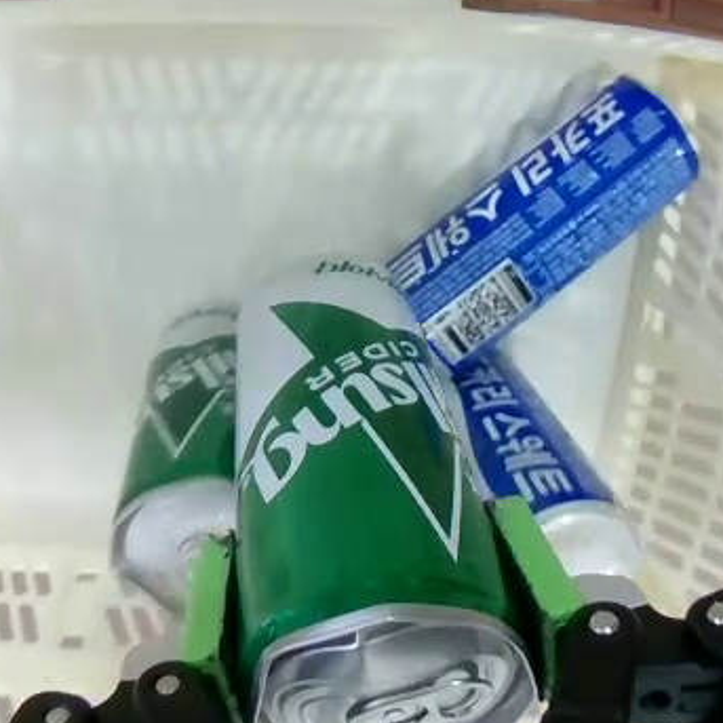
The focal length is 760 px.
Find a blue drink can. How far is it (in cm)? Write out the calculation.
Pixel: (612, 161)
Edges: (505, 170), (584, 269)
Apparent span = sqrt((584 - 505)**2 + (269 - 170)**2) = 127 px
Real span ~ 5.0 cm
Depth = focal length * real span / apparent span = 760 * 5.0 / 127 = 29.9 cm
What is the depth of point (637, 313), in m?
0.337
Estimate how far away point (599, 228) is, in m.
0.282
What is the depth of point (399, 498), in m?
0.123
